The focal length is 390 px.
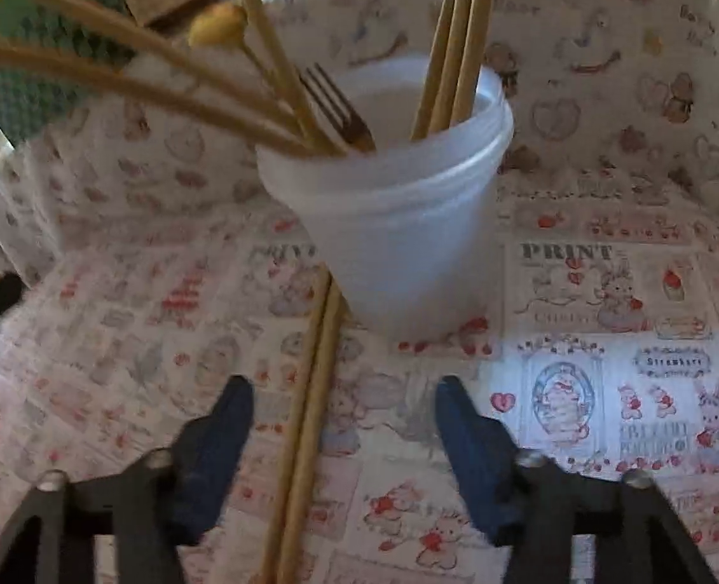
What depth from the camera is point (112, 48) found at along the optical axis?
21.2 cm

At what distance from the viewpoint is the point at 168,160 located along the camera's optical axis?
27.8cm

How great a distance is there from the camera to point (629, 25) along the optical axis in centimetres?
14.1

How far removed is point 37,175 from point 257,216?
0.29 meters

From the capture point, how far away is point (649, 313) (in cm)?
15.2

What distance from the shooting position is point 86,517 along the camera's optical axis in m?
0.06

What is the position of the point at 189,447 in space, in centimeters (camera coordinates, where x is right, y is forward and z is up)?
(-4.0, 8.1, -3.7)

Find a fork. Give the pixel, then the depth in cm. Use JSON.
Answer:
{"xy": [342, 109], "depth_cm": 14.1}

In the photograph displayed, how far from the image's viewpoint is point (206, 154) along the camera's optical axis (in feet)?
0.89

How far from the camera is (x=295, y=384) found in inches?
7.20

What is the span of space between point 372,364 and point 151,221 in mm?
282

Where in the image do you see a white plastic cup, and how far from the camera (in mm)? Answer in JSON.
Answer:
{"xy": [399, 230], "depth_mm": 122}

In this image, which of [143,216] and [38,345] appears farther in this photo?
[143,216]

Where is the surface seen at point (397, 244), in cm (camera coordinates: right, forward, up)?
(1.2, 12.8, 1.6)

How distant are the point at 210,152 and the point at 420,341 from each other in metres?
0.21

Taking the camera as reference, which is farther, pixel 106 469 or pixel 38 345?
pixel 38 345

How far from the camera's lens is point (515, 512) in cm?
6.3

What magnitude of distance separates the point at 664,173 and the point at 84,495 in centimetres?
34.1
